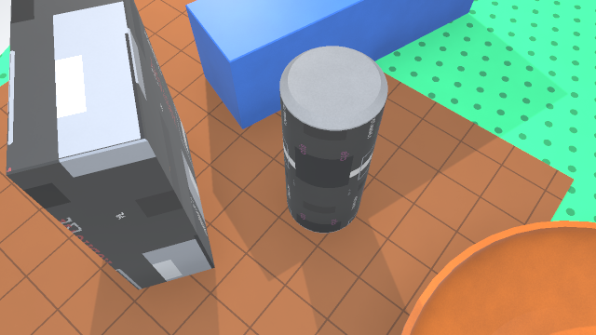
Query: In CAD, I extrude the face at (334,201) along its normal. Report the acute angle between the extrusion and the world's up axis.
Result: 90 degrees
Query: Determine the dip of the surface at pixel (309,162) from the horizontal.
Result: 90 degrees
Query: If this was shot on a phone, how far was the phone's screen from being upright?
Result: 60 degrees
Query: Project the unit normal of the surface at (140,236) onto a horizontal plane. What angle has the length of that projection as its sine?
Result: 90 degrees
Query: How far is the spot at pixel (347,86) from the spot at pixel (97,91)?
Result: 11.1 cm
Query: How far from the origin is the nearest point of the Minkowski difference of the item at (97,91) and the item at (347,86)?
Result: 6.0 cm
